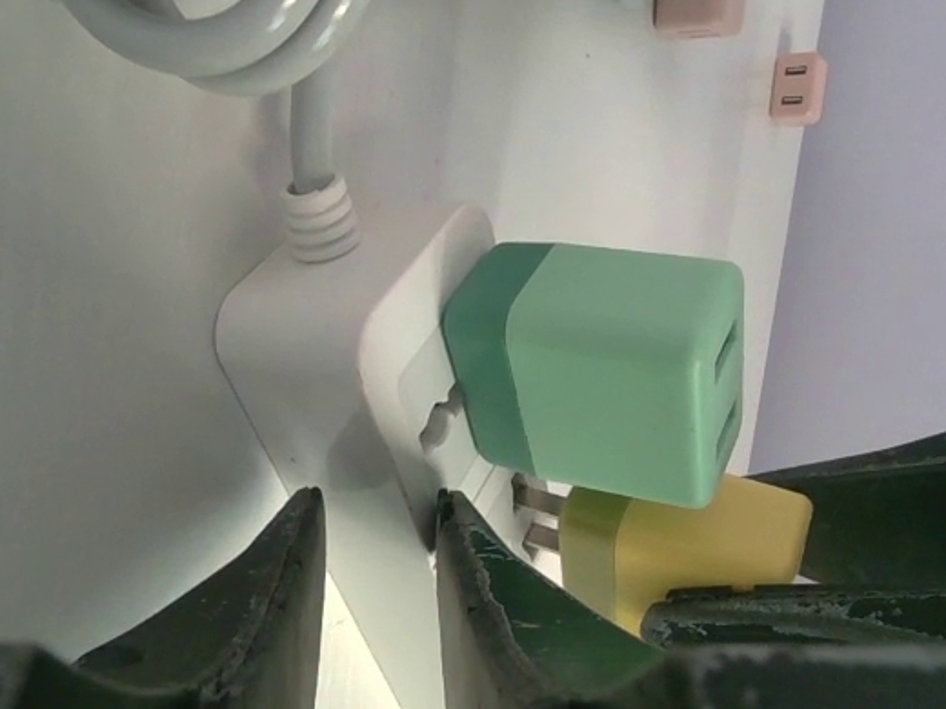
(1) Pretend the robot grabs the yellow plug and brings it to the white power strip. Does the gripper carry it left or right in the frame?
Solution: left
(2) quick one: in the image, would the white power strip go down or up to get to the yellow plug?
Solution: down
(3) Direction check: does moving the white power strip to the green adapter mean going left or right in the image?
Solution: right
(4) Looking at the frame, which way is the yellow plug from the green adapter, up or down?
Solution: down
